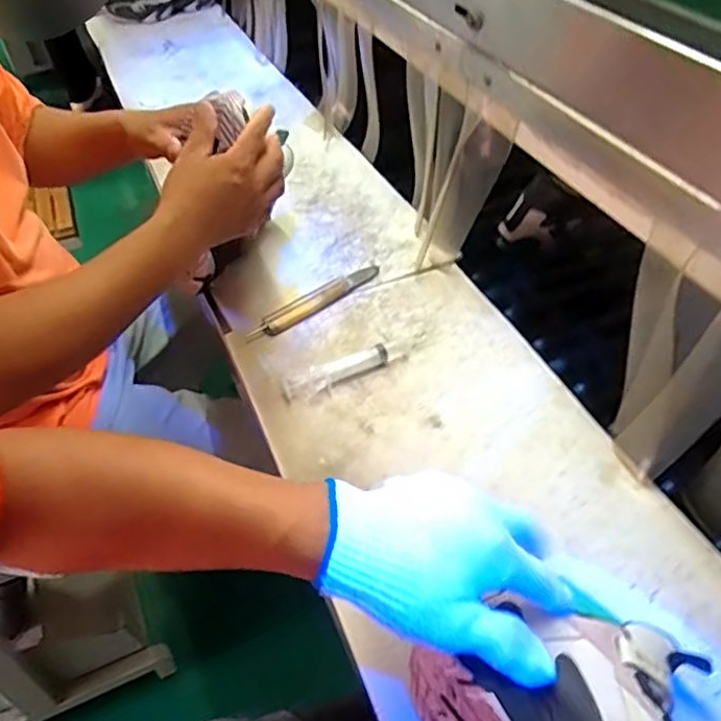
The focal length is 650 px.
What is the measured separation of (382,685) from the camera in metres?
0.456

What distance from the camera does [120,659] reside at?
110.7 centimetres

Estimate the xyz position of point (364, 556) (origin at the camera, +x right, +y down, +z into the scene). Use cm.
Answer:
(0.2, 11.4, 37.8)

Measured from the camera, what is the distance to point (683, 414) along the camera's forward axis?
0.539 meters

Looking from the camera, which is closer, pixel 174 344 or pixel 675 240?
pixel 675 240

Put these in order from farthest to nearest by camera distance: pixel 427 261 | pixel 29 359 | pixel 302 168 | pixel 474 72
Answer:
pixel 302 168, pixel 427 261, pixel 474 72, pixel 29 359

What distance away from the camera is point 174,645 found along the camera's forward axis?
114.6 centimetres

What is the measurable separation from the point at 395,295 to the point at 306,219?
8.00 inches

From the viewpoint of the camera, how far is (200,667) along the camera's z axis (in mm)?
1185

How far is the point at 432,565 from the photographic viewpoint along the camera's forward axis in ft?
1.248

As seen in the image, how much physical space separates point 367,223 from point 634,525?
516mm

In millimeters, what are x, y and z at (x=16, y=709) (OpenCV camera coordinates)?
(-555, 561, 1038)

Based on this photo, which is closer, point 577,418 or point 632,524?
point 632,524

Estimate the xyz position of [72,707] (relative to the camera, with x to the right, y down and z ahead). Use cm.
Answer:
(-48.7, 58.8, 109.3)

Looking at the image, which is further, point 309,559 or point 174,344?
point 174,344

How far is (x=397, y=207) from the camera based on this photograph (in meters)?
0.902

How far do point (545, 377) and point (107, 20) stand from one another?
1346 millimetres

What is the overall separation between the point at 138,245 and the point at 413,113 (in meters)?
0.445

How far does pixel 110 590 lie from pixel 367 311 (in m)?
0.675

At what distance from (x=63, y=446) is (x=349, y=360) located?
0.331 meters

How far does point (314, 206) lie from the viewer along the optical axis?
3.007ft

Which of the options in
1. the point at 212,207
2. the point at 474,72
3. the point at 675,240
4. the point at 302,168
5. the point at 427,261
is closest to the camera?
the point at 675,240

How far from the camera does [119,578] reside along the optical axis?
107.1 cm
